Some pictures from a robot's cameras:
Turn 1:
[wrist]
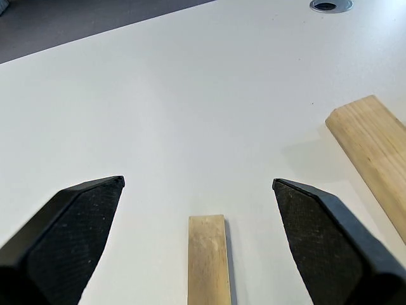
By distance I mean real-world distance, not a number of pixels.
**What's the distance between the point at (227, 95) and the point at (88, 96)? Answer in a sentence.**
distance from the point at (227, 95) to the point at (88, 96) is roughly 0.188 m

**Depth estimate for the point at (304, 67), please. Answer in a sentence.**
The point at (304, 67) has a depth from the camera of 0.220 m.

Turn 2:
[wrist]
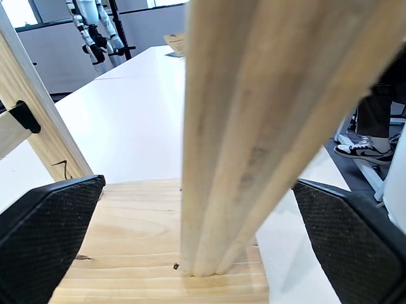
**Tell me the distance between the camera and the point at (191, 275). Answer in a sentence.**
From the lens, the point at (191, 275) is about 0.149 m away.

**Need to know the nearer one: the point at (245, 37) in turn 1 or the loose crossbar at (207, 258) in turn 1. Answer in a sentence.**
Checking the point at (245, 37) in turn 1 against the loose crossbar at (207, 258) in turn 1, the one with less depth is the loose crossbar at (207, 258) in turn 1.

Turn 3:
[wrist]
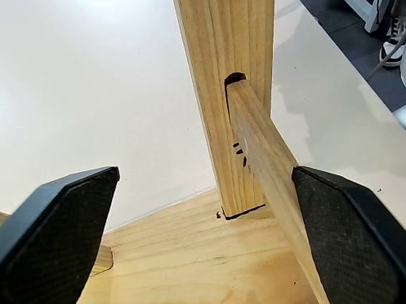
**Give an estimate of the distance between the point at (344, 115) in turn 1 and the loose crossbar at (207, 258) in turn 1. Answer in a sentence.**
The loose crossbar at (207, 258) in turn 1 lies at a distance from the point at (344, 115) in turn 1 of about 0.149 m.

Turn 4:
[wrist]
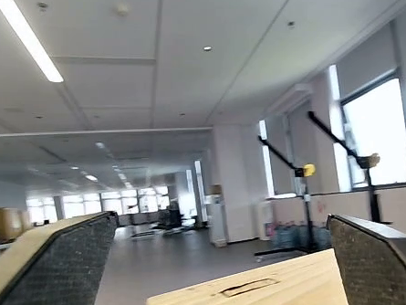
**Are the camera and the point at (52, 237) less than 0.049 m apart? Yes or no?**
no

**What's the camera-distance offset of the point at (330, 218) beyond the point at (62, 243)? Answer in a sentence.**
Seen from the camera, the point at (330, 218) lies further off than the point at (62, 243) by about 0.027 m.

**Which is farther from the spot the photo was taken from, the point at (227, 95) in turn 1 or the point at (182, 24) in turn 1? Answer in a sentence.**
Ranking the point at (227, 95) in turn 1 and the point at (182, 24) in turn 1 by depth, the farther comes out as the point at (182, 24) in turn 1.

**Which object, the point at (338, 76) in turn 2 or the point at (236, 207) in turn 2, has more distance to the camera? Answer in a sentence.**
Measured from the camera, the farther of the point at (338, 76) in turn 2 and the point at (236, 207) in turn 2 is the point at (236, 207) in turn 2.

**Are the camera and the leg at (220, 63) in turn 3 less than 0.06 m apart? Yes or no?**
no

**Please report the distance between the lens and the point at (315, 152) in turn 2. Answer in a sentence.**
From the lens, the point at (315, 152) in turn 2 is about 0.078 m away.

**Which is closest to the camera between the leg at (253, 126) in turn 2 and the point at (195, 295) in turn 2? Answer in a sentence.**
Of the leg at (253, 126) in turn 2 and the point at (195, 295) in turn 2, nearest the camera position is the leg at (253, 126) in turn 2.

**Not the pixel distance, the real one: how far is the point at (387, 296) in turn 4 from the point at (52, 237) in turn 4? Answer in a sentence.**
As the crow flies, the point at (387, 296) in turn 4 to the point at (52, 237) in turn 4 is 0.079 m.

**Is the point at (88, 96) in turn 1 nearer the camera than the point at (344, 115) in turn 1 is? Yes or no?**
no

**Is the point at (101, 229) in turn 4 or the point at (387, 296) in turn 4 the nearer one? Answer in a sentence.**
Checking the point at (101, 229) in turn 4 against the point at (387, 296) in turn 4, the one with less depth is the point at (387, 296) in turn 4.

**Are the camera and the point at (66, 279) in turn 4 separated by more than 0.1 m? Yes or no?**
no

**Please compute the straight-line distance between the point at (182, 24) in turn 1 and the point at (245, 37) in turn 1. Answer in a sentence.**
The actual distance between the point at (182, 24) in turn 1 and the point at (245, 37) in turn 1 is close to 0.124 m.

